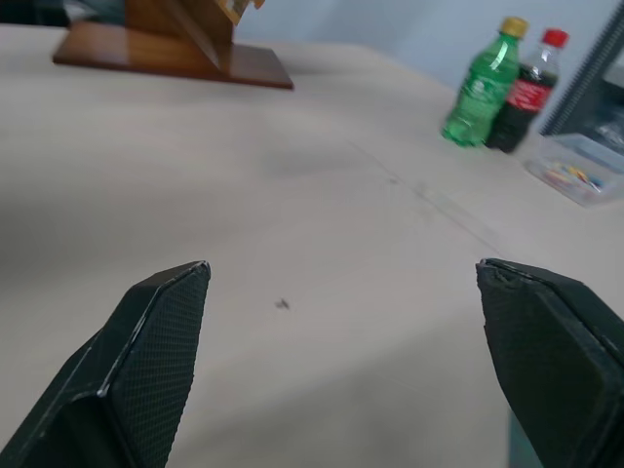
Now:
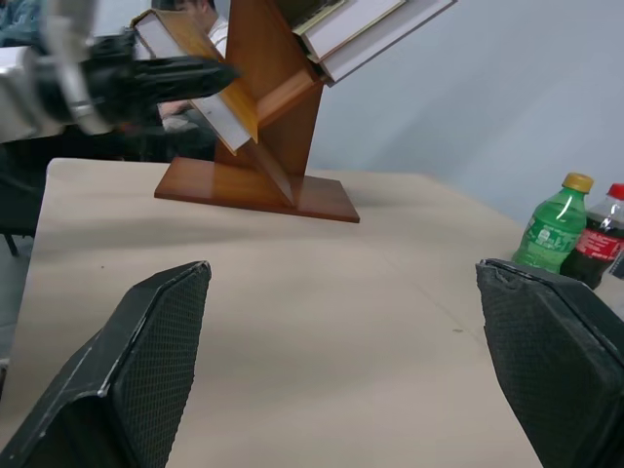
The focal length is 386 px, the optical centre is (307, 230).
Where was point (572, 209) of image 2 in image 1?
[506, 58]
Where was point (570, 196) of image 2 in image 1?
[505, 44]
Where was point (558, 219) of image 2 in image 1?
[492, 70]
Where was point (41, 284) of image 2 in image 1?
out of view
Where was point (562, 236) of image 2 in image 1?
[494, 87]
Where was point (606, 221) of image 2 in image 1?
[536, 71]
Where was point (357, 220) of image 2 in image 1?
[291, 87]
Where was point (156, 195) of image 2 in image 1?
[59, 61]
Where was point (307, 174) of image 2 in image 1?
[236, 42]
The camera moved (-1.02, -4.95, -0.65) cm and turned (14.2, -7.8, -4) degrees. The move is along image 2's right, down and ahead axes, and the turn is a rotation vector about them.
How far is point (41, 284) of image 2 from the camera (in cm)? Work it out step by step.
In image 1: out of view, so can't triangulate
Depth ≈ 35.3 cm
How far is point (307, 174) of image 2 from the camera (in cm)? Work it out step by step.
In image 1: (236, 42)
Lens distortion: small
Without the rotation = (236, 42) rotated by (-14.2, 7.8, 4) degrees = (302, 149)
Disparity in y = 149 - 174 = -25 px
Pixels from centre = 149 - 230 = -81 px
Depth = (focal length × move down - pixels from centre × move ahead) / disparity = (386 × (-4.95) - (-81) × (-0.65)) / (-25) = (-1910.7 - 52.65) / (-25) = -1963.35 / (-25) = 78.5 cm
